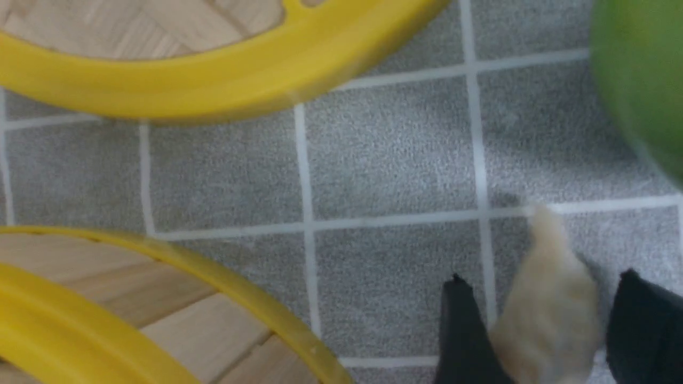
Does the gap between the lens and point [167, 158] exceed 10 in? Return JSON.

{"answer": false}

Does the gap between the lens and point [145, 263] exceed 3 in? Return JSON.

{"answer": true}

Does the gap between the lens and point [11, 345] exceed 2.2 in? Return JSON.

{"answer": true}

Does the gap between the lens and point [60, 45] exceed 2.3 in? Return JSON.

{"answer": true}

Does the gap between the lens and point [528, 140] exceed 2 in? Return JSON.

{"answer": true}

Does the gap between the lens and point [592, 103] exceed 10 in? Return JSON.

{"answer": false}

